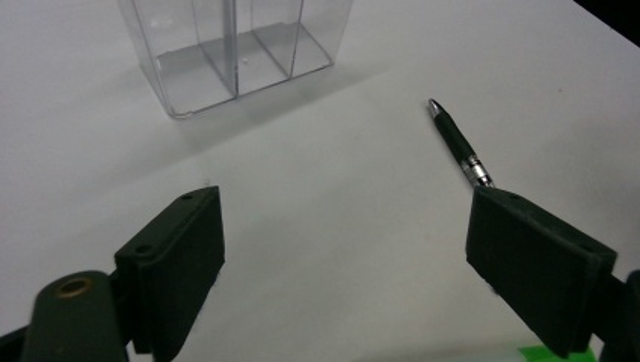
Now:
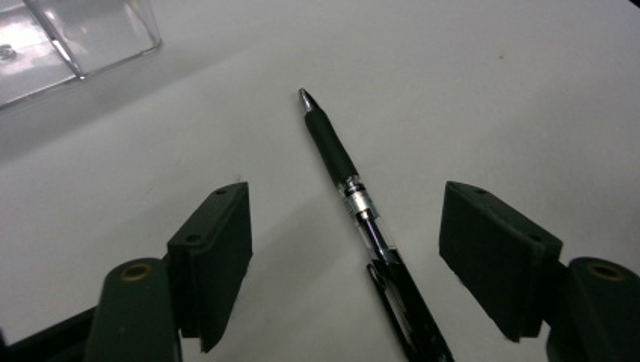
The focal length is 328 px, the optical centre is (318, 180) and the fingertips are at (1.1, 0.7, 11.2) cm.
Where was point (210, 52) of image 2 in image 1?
[365, 70]
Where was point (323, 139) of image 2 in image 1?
[450, 131]
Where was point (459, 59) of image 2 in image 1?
[531, 89]
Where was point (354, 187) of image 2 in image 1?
[475, 162]
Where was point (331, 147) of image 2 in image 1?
[456, 136]
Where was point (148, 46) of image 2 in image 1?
[327, 63]
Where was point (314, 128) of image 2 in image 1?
[442, 125]
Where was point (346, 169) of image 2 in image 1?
[468, 150]
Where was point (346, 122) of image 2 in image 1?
[461, 124]
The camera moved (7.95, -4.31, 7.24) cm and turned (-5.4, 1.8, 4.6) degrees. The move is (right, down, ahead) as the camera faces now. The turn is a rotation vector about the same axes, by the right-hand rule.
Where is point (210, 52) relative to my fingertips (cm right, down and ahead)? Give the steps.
In image 1: (365, 70)
Lens distortion: small
With the camera's turn undone = (365, 70) rotated by (5.4, -1.8, -4.6) degrees = (346, 32)
Shift in x = 346 - 210 = 136 px
Pixels from centre = 346 - 318 = 28 px
Depth = (focal length · move right - pixels from centre · move ahead) / shift = (328 · 7.95 - 28 · 7.24) / 136 = (2607.6 - 202.72) / 136 = 2404.88 / 136 = 17.7 cm
Right of the camera = (x - centre x) · depth / focal length = (210 - 318) · 17.7 / 328 = -5.8 cm
Down from the camera = (y - centre y) · depth / focal length = (52 - 180) · 17.7 / 328 = -6.9 cm
Offset = (right, down, depth) - fingertips = (-5.8, -6.9, 17.7) - (1.1, 0.7, 11.2) = (-6.9, -7.6, 6.5) cm
Would the fingertips close on that exact spot? no
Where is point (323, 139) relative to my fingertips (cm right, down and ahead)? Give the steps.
In image 1: (450, 131)
Lens distortion: small
With the camera's turn undone = (450, 131) rotated by (5.4, -1.8, -4.6) degrees = (435, 89)
Shift in x = 435 - 323 = 112 px
Pixels from centre = 435 - 318 = 117 px
Depth = (focal length · move right - pixels from centre · move ahead) / shift = (328 · 7.95 - 117 · 7.24) / 112 = (2607.6 - 847.08) / 112 = 1760.52 / 112 = 15.7 cm
Right of the camera = (x - centre x) · depth / focal length = (323 - 318) · 15.7 / 328 = 0.2 cm
Down from the camera = (y - centre y) · depth / focal length = (139 - 180) · 15.7 / 328 = -2.0 cm
Offset = (right, down, depth) - fingertips = (0.2, -2.0, 15.7) - (1.1, 0.7, 11.2) = (-0.9, -2.7, 4.5) cm
Would the fingertips close on that exact spot? no
